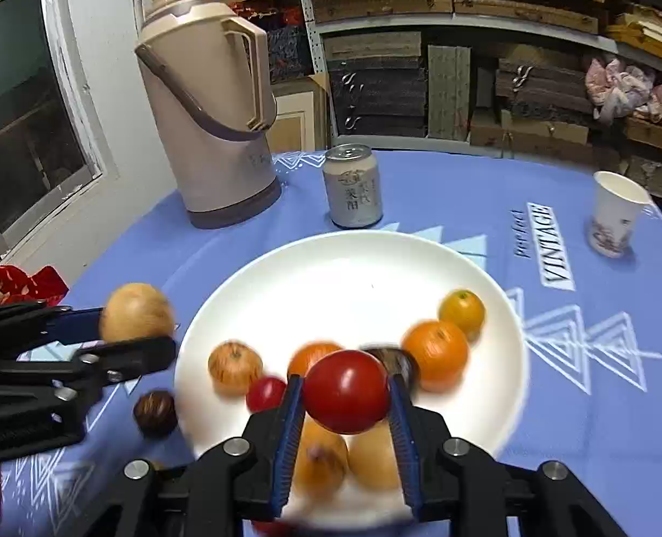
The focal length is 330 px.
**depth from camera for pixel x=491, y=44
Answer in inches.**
36.3

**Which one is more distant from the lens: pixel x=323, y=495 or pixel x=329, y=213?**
pixel x=329, y=213

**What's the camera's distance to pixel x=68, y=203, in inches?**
40.5

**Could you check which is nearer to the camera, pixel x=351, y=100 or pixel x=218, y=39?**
pixel x=218, y=39

